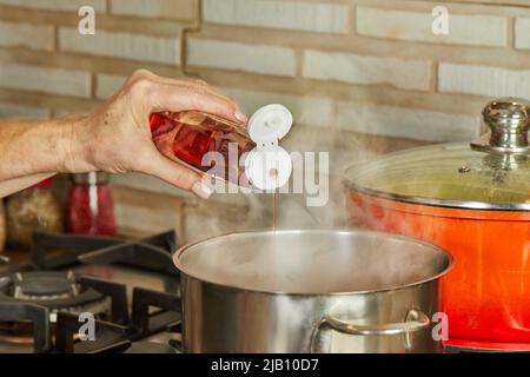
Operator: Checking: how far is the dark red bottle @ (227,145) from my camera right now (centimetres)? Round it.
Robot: 131 cm
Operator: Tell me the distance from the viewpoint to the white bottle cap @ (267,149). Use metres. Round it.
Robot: 1.26 m
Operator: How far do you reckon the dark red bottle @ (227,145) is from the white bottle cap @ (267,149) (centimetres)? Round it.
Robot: 6 cm
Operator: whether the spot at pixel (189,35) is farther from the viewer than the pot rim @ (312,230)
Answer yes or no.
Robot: yes
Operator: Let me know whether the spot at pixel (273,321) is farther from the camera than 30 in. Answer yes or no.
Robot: yes
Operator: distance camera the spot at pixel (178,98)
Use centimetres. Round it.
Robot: 133 cm
